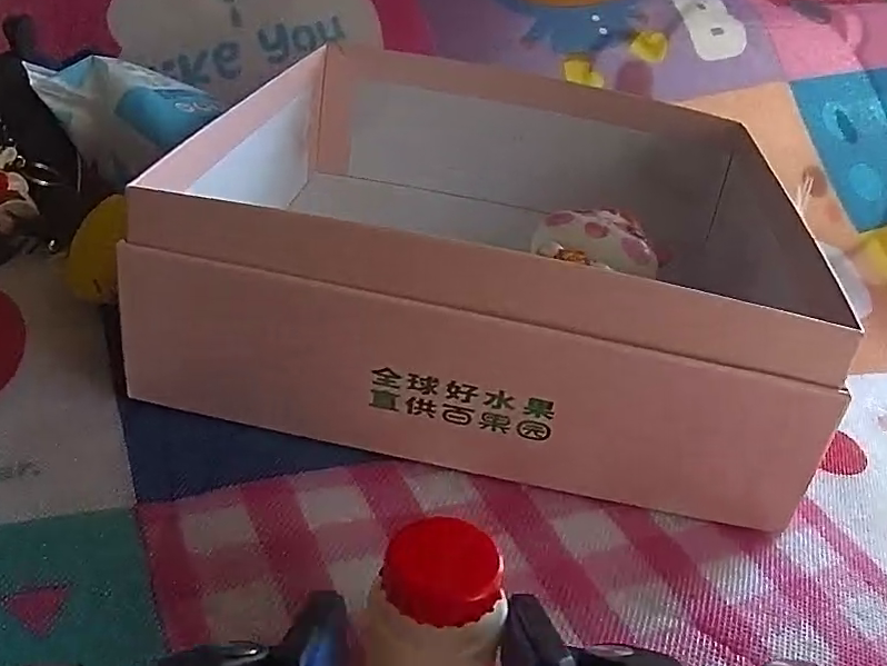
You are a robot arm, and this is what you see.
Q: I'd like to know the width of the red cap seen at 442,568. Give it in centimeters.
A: About 1.8 cm, judging by the image.
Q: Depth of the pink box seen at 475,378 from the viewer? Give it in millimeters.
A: Close to 211 mm.
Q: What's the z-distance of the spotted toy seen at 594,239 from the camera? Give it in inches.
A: Roughly 11.4 in.
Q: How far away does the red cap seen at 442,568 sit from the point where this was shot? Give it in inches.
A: 5.0 in from the camera.
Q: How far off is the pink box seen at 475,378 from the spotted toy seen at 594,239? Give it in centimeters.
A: It's about 10.6 cm.
